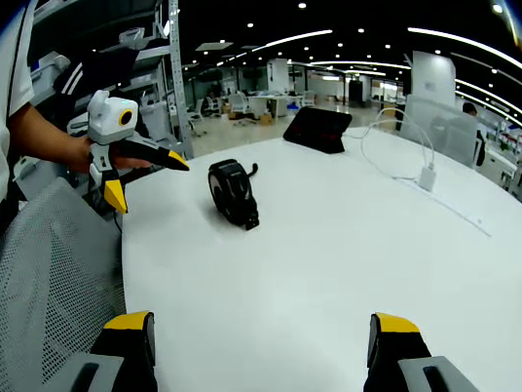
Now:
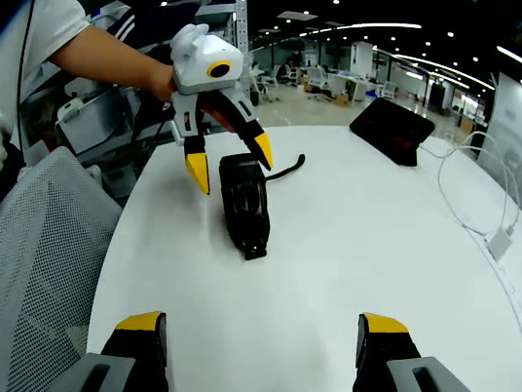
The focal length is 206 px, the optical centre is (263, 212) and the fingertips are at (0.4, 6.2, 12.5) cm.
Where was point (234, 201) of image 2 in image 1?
[231, 188]
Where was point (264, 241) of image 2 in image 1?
[256, 214]
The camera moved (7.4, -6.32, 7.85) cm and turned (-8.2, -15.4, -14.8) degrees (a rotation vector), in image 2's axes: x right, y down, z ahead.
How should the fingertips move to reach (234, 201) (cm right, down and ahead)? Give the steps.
Same point in image 1: (231, 188)
Lens distortion: small
Corrected for the turn = (231, 188) rotated by (8.2, 15.4, 14.8) degrees = (297, 157)
Disparity in x = 297 - 234 = 63 px
Pixels from centre = 297 - 263 = 34 px
Depth = (focal length × move right - pixels from centre × move ahead) / disparity = (206 × 7.4 - 34 × 7.85) / 63 = (1524.4 - 266.9) / 63 = 1257.5 / 63 = 20.0 cm
Right of the camera = (x - centre x) × depth / focal length = (234 - 263) × 20.0 / 206 = -2.8 cm
Down from the camera = (y - centre y) × depth / focal length = (201 - 212) × 20.0 / 206 = -1.1 cm
Offset = (right, down, depth) - fingertips = (-2.8, -1.1, 20.0) - (0.4, 6.2, 12.5) = (-3.2, -7.3, 7.5) cm
Between the fingers? no
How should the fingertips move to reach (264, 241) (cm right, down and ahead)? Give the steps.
Same point in image 1: (256, 214)
Lens distortion: small
Corrected for the turn = (256, 214) rotated by (8.2, 15.4, 14.8) degrees = (316, 190)
Disparity in x = 316 - 264 = 52 px
Pixels from centre = 316 - 263 = 53 px
Depth = (focal length × move right - pixels from centre × move ahead) / disparity = (206 × 7.4 - 53 × 7.85) / 52 = (1524.4 - 416.05) / 52 = 1108.35 / 52 = 21.3 cm
Right of the camera = (x - centre x) × depth / focal length = (264 - 263) × 21.3 / 206 = 0.1 cm
Down from the camera = (y - centre y) × depth / focal length = (241 - 212) × 21.3 / 206 = 3.0 cm
Offset = (right, down, depth) - fingertips = (0.1, 3.0, 21.3) - (0.4, 6.2, 12.5) = (-0.3, -3.2, 8.8) cm
Between the fingers? no
